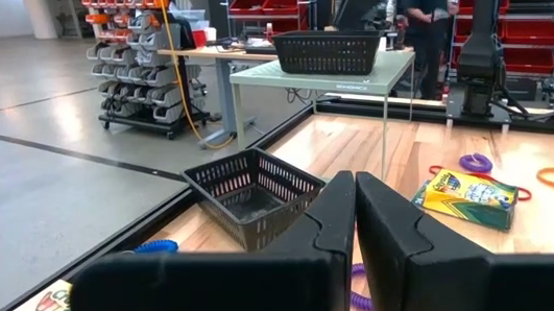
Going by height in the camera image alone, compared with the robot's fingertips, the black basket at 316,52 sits higher.
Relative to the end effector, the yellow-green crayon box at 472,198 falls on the right.
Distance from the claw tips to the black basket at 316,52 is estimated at 37.3 cm.
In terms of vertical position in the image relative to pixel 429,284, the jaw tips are further up.
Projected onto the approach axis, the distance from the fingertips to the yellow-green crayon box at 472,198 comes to 25.6 cm.
